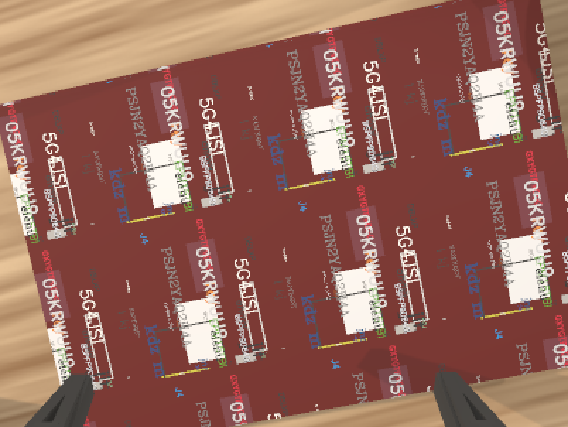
Left or right: which way must the jaws travel to line up with the book?
a: right
b: left
a
How much lateral travel brings the tool tip in line with the surface at (433,420)?
a: left 58 mm
b: right 58 mm
b
how far up or down should you move the gripper, in its own frame, to line up on the book, in millimeters?
up 15 mm
Is the book beyond where the jaws end up after a 30 mm advance along their pointing direction?
a: Yes
b: No
a
